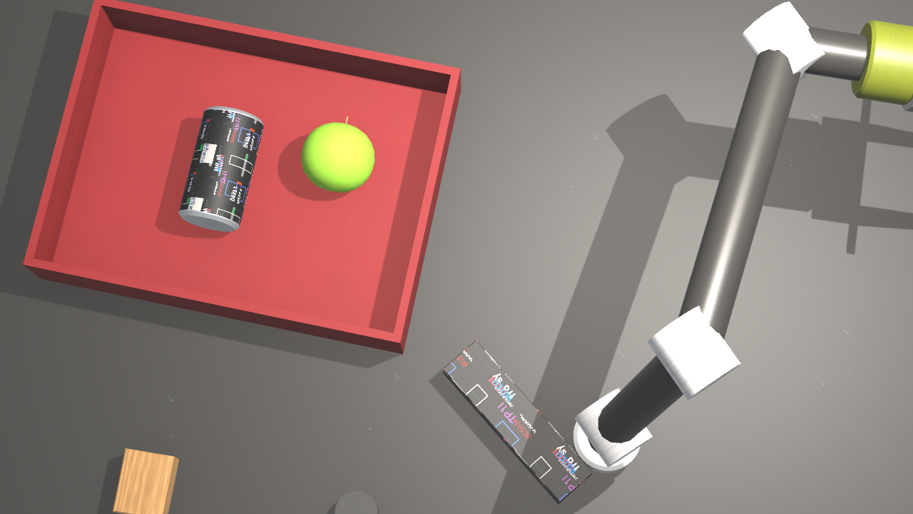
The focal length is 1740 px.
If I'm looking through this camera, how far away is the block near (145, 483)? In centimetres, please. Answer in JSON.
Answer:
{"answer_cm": 179}
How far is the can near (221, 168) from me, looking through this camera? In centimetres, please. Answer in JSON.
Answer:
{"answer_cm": 183}
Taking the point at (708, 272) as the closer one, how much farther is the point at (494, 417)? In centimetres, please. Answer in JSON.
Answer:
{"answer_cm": 35}
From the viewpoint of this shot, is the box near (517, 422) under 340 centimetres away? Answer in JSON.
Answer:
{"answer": true}
